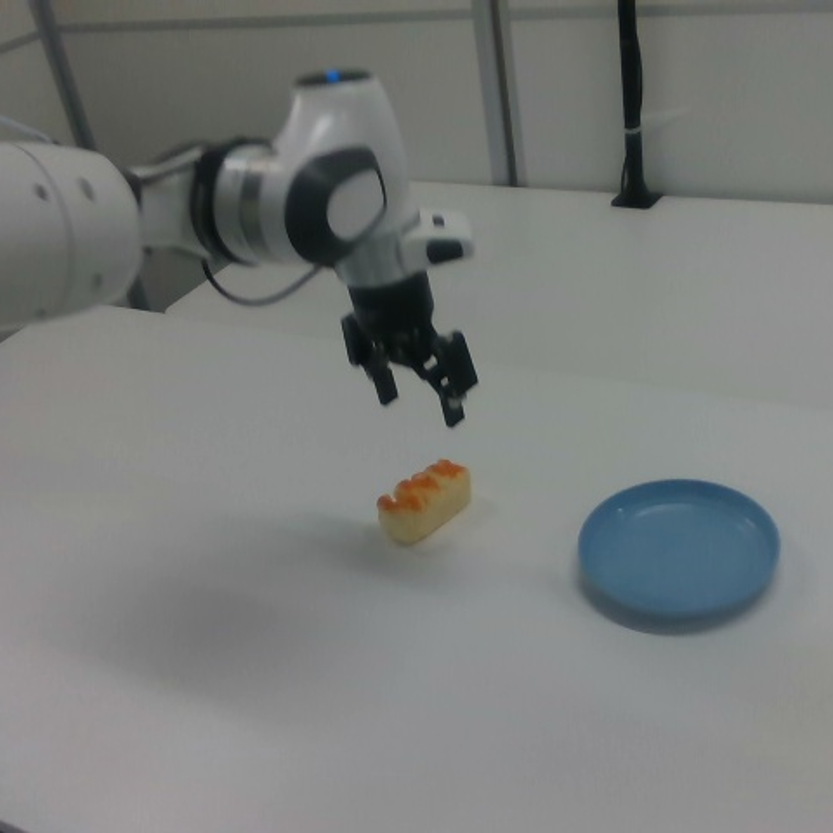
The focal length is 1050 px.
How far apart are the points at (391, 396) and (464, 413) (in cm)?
10.0
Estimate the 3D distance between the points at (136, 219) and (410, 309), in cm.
33.9
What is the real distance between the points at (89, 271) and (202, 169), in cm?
24.2
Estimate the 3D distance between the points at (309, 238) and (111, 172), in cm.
19.1
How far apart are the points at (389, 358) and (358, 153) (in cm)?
24.1
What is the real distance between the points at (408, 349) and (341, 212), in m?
0.20
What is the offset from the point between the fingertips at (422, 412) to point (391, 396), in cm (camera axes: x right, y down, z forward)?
-3.4, -1.6, 2.4
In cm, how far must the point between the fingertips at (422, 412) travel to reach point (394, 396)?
4.4
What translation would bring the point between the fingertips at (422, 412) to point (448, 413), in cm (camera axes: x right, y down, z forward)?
2.8, 0.2, -4.6
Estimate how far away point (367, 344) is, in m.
1.07
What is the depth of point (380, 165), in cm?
87.6
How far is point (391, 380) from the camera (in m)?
1.08
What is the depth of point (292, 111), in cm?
83.9
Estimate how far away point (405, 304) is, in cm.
95.4
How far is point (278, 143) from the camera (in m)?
0.82
